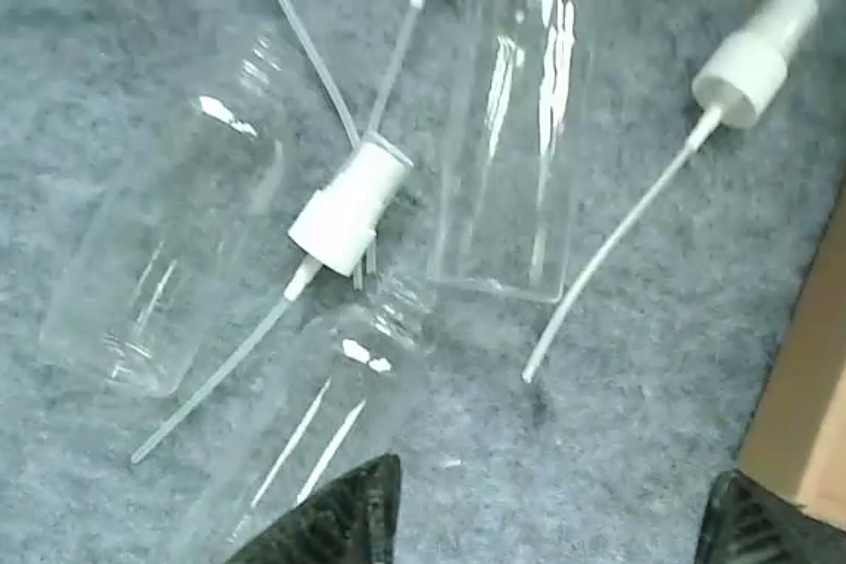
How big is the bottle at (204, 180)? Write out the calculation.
Physical size: about 12.7 cm
Edge pixels: (94, 374), (283, 42)
Apparent size = sqrt((283 - 94)^2 + (374 - 42)^2) = 382 px
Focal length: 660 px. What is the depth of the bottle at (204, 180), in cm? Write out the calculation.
Depth = focal length * physical size / apparent size = 660 * 12.7 / 382 = 21.9 cm
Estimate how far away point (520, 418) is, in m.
0.23
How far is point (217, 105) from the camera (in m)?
0.22
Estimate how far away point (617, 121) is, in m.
0.22
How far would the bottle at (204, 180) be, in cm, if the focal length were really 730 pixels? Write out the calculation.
Depth = focal length * physical size / apparent size = 730 * 12.7 / 382 = 24.3 cm
